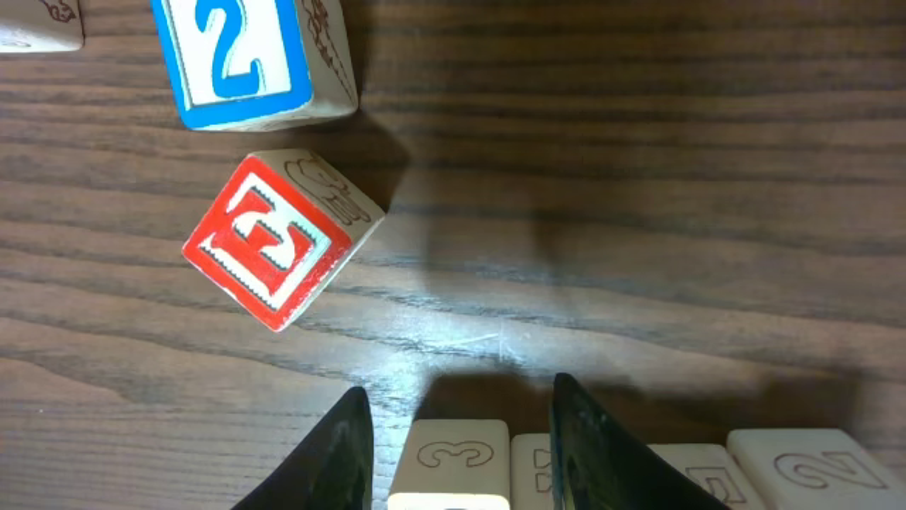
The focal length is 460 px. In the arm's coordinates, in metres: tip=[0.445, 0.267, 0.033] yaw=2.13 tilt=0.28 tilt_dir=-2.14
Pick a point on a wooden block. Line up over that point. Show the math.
Wooden block: at (455, 462)
Going straight down, the gripper lands at: (465, 351)
Gap right in the picture ≈ 0.000 m
Gap up in the picture ≈ -0.023 m
Picture right, in the arm's axes = (cos(yaw), sin(yaw)) = (cos(2.13), sin(2.13)) = (-0.531, 0.848)
Picture up, in the arm's axes = (-sin(yaw), cos(yaw)) = (-0.848, -0.531)
Move = gap right × picture right + gap up × picture up = 0.000 × (-0.531, 0.848) + (-0.023) × (-0.848, -0.531) = (0.020, 0.012) m
Goal = tip + move = (0.445, 0.267) + (0.020, 0.012) = (0.465, 0.279) m
Length of the move = √(0.020² + 0.012²) = 0.023 m
Lined up to begin with (within 0.02 m)? 0.023 ≥ 0.02, so no
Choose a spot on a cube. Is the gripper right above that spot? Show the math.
Cube: at (26, 29)
Going straight down, the gripper lands at: (465, 351)
Gap right in the picture ≈ -0.105 m
Gap up in the picture ≈ 0.085 m
Picture right, in the arm's axes = (cos(yaw), sin(yaw)) = (cos(2.13), sin(2.13)) = (-0.531, 0.848)
Picture up, in the arm's axes = (-sin(yaw), cos(yaw)) = (-0.848, -0.531)
Move = gap right × picture right + gap up × picture up = -0.105 × (-0.531, 0.848) + 0.085 × (-0.848, -0.531) = (-0.016, -0.134) m
Goal = tip + move = (0.445, 0.267) + (-0.016, -0.134) = (0.429, 0.133) m
Length of the move = √((-0.016)² + (-0.134)²) = 0.135 m
Lined up (within 0.02 m)? 0.135 ≥ 0.02, so no
